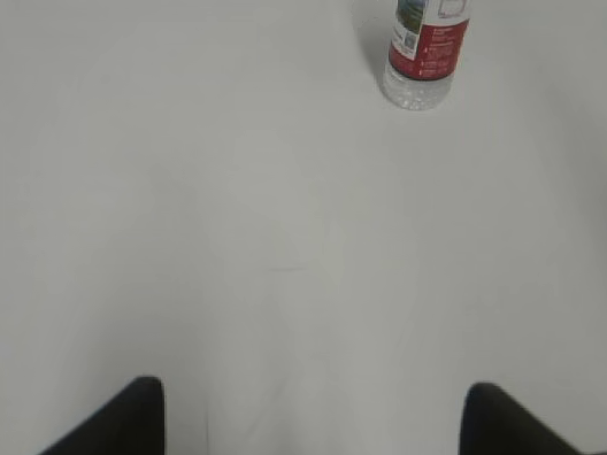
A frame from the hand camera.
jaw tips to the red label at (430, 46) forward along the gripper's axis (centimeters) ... 39
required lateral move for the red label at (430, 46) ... right
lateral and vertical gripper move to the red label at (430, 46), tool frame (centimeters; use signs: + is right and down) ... [9, -7]
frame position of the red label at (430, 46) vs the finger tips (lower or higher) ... higher
